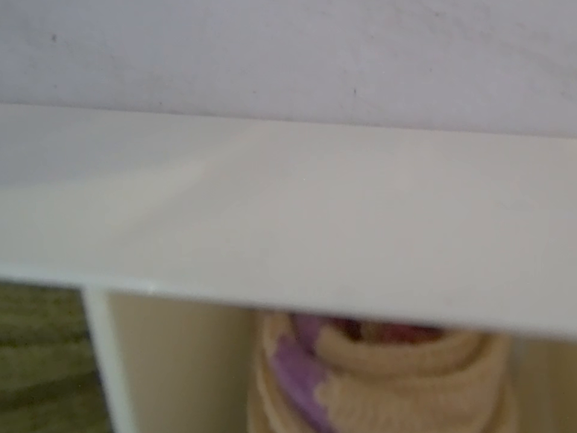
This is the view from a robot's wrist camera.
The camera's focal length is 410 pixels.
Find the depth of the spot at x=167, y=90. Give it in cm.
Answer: approx. 11.4 cm
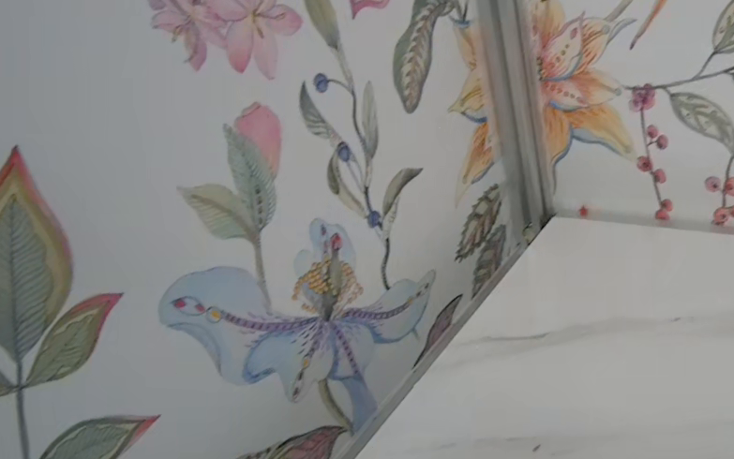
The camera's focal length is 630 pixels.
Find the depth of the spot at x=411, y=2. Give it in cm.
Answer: approx. 50.4 cm
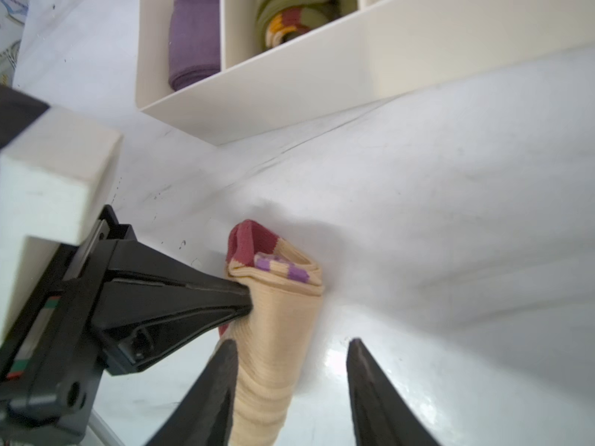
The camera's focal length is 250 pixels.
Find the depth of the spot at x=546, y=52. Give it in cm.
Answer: approx. 12.5 cm
